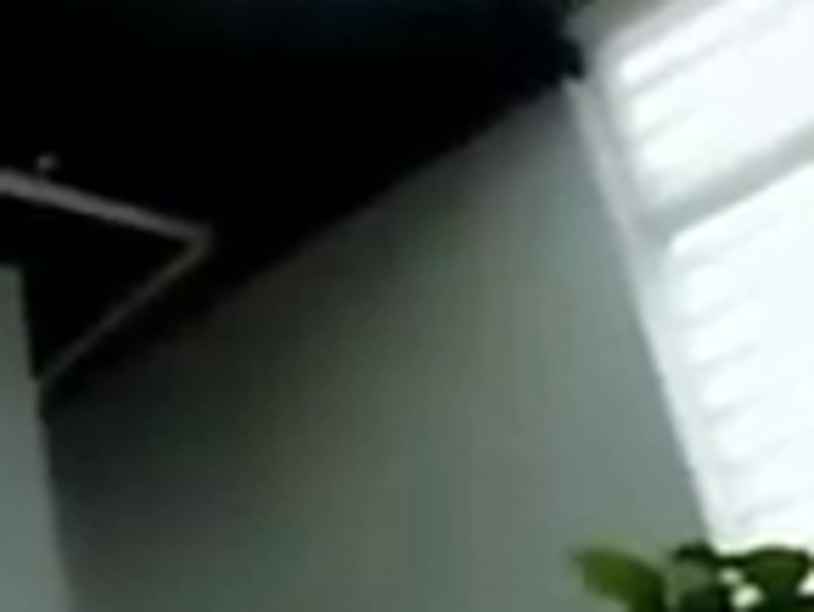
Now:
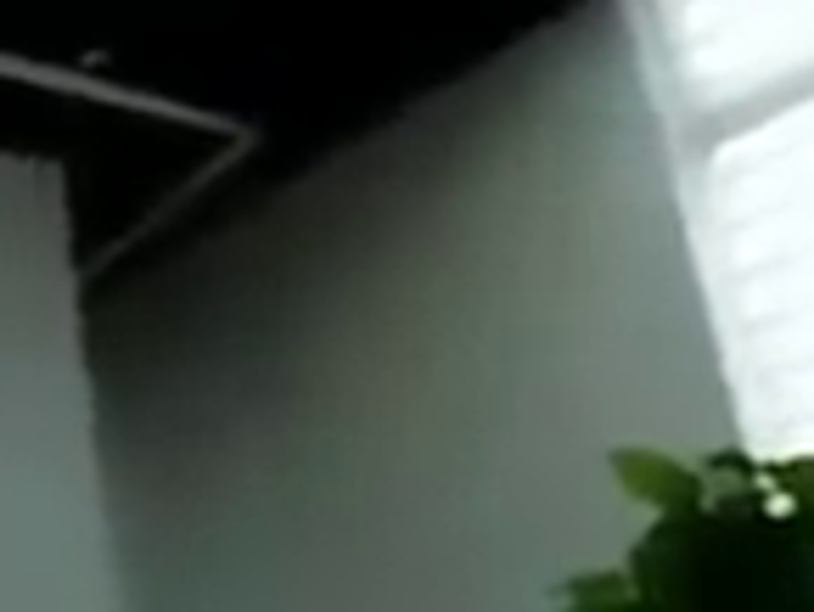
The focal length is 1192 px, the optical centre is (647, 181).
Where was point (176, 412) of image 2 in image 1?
[138, 517]
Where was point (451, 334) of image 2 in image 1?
[412, 434]
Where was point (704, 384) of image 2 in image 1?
[667, 476]
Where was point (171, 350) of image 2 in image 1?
[131, 456]
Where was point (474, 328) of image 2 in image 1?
[434, 428]
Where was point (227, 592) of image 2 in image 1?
out of view
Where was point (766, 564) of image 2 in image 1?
out of view
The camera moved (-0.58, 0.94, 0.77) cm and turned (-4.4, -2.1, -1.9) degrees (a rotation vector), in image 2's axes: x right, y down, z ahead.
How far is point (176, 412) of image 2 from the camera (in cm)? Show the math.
Match in image 1: (138, 517)
Lens distortion: too large to triangulate
Depth ≈ 373.6 cm
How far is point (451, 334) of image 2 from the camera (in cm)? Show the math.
Match in image 1: (412, 434)
Lens distortion: small
Without the rotation = (412, 434) rotated by (4.4, 2.1, 1.9) degrees = (453, 331)
Parallax in y = 331 - 334 = -3 px, too small to triangulate
Depth ≈ 319.1 cm
